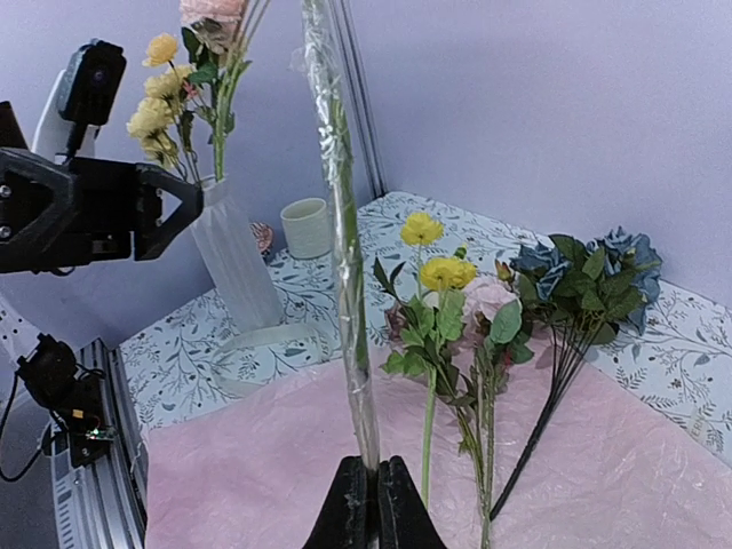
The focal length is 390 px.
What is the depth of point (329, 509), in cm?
6.7
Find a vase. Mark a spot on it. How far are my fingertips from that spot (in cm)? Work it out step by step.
Where the fingertips would meet: pixel (372, 471), depth ≈ 9.3 cm
Vase: pixel (222, 231), depth ≈ 48.1 cm
Ahead = object depth - fingertip depth = 48.1 - 9.3 = 38.8 cm
Right of the fingertips ≈ -19.0 cm
Down from the fingertips ≈ -10.5 cm
Distance = √(ahead² + right² + down²) = √(38.8² + (-19.0)² + (-10.5)²) = 44.5 cm
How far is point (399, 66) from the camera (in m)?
0.70
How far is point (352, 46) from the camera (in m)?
0.76
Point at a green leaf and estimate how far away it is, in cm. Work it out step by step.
Position in the image: (507, 323)
Edges: (496, 344), (518, 301)
Size in pixels = √((518 - 496)² + (344 - 301)²) = 48 px
True size ≈ 5.4 cm
Depth = focal length × true size / size in pixels = 390 × 5.4 / 48 = 43.9 cm
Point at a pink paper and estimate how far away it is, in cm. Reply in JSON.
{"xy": [615, 479], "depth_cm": 27.8}
